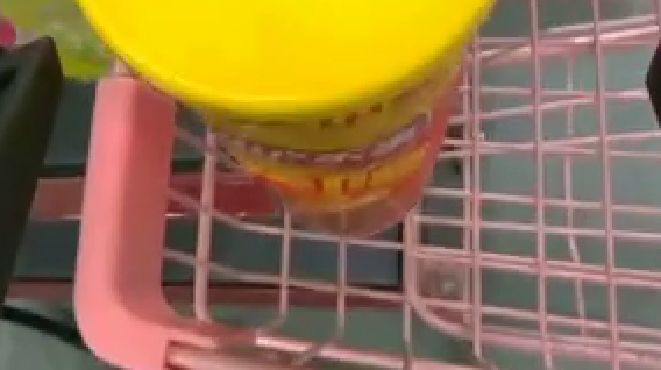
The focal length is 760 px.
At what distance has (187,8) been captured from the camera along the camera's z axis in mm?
104

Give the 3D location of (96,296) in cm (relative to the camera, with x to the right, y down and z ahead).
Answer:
(-6.1, 2.9, 19.9)

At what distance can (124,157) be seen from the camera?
0.208 metres

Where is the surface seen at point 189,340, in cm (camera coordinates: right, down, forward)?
(-3.7, 4.0, 19.9)

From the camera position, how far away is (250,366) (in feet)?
0.635

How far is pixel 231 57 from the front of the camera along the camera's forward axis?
10.3 cm

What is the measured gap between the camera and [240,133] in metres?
0.125

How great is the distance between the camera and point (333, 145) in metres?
0.132

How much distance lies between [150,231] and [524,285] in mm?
646

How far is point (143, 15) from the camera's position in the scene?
4.12 inches

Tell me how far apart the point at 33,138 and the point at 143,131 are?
10.6 cm

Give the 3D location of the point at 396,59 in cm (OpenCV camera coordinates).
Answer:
(0.9, -1.7, 10.3)

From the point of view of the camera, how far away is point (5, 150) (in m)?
0.098

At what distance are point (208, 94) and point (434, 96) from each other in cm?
4.5

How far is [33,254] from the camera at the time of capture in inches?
36.41
